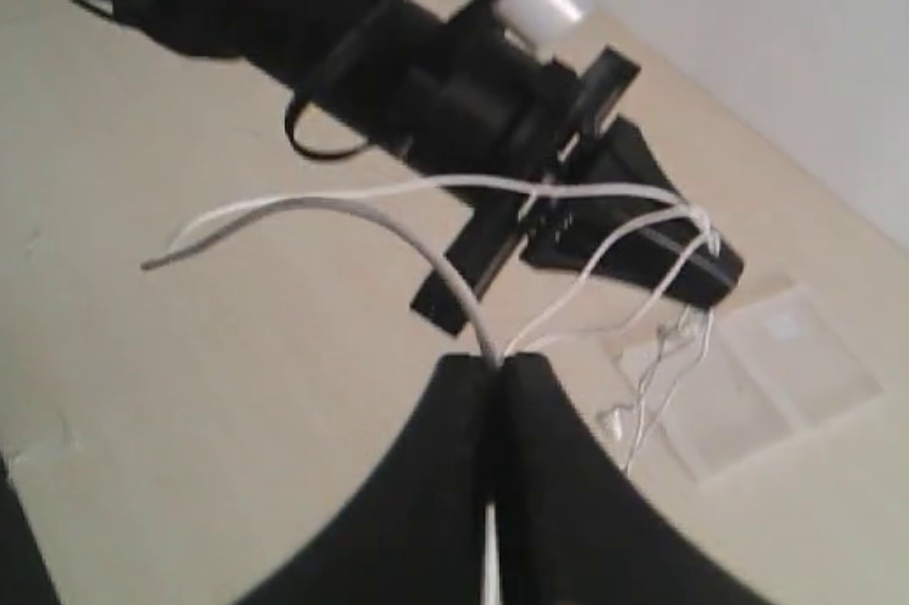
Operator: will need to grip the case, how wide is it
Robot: 102 millimetres
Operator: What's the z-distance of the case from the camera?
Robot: 694 millimetres
